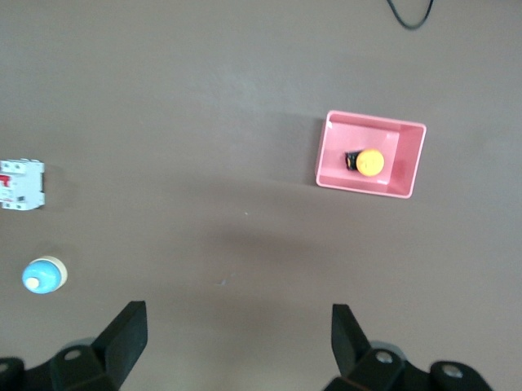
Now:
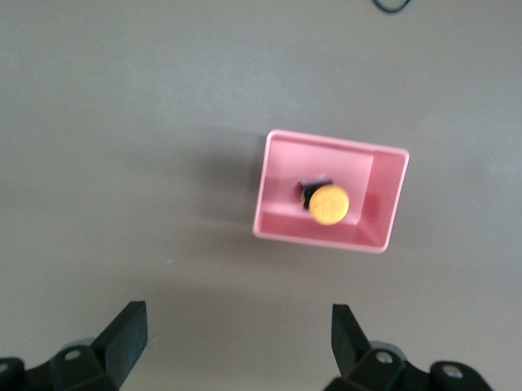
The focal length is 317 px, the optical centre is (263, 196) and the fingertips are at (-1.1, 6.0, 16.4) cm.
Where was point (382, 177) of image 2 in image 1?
[406, 146]
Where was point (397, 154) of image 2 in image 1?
[417, 126]
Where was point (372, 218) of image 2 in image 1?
[399, 177]
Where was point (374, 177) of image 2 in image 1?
[400, 147]
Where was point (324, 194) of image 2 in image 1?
[366, 154]
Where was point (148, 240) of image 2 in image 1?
[231, 197]
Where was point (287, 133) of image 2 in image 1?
[341, 113]
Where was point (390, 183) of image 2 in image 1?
[412, 149]
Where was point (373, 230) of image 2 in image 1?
[401, 184]
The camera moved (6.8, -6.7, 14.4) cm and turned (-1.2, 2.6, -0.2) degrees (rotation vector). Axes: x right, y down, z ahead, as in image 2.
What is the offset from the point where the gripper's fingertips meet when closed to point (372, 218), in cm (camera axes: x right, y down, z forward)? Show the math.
In image 1: (399, 177)
Lens distortion: small
With the camera's turn undone = (399, 177) rotated by (1.2, -2.6, 0.2) degrees = (383, 171)
Shift in y = 171 - 218 = -47 px
Pixels from centre = 171 - 196 = -25 px
Depth = (focal length * move down - pixels from centre * move ahead) / shift = (317 * (-6.7) - (-25) * 14.4) / (-47) = (-2123.9 - (-360)) / (-47) = -1763.9 / (-47) = 37.5 cm
Right of the camera = (x - centre x) * depth / focal length = (372 - 263) * 37.5 / 317 = 12.9 cm
Down from the camera = (y - centre y) * depth / focal length = (218 - 196) * 37.5 / 317 = 2.6 cm
Offset = (right, down, depth) - fingertips = (12.9, 2.6, 37.5) - (-1.1, 6.0, 16.4) = (14.0, -3.4, 21.1) cm
Between the fingers? no
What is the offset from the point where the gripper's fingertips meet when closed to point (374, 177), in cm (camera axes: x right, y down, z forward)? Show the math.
In image 1: (400, 147)
Lens distortion: small
With the camera's turn undone = (400, 147) rotated by (1.2, -2.6, 0.2) degrees = (384, 142)
Shift in y = 142 - 177 = -35 px
Pixels from centre = 142 - 196 = -54 px
Depth = (focal length * move down - pixels from centre * move ahead) / shift = (317 * (-6.7) - (-54) * 14.4) / (-35) = (-2123.9 - (-777.6)) / (-35) = -1346.3 / (-35) = 38.5 cm
Right of the camera ~ 13.7 cm
Down from the camera ~ -2.3 cm
Offset = (right, down, depth) - fingertips = (13.7, -2.3, 38.5) - (-1.1, 6.0, 16.4) = (14.8, -8.3, 22.1) cm
Between the fingers? no
